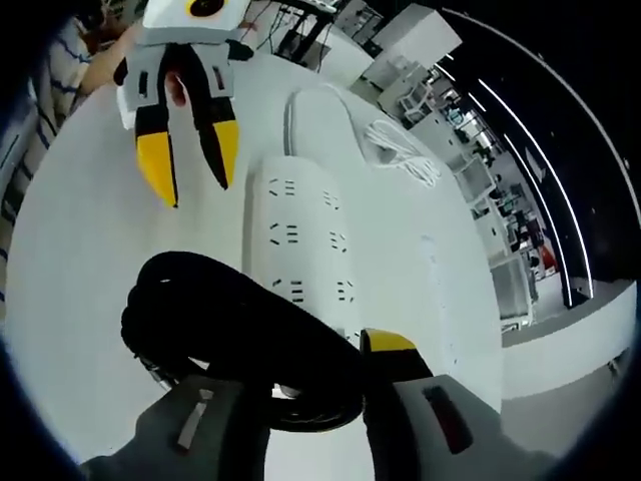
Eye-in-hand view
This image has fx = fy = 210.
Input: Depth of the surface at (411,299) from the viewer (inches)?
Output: Somewhere near 10.5 in.
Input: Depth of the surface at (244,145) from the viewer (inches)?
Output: Somewhere near 8.4 in.
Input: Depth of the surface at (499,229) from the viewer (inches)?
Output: Somewhere near 61.5 in.
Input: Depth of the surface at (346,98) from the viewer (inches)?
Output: Somewhere near 17.3 in.
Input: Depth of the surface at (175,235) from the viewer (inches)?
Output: Somewhere near 5.6 in.
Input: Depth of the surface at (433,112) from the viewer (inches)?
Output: Somewhere near 84.4 in.
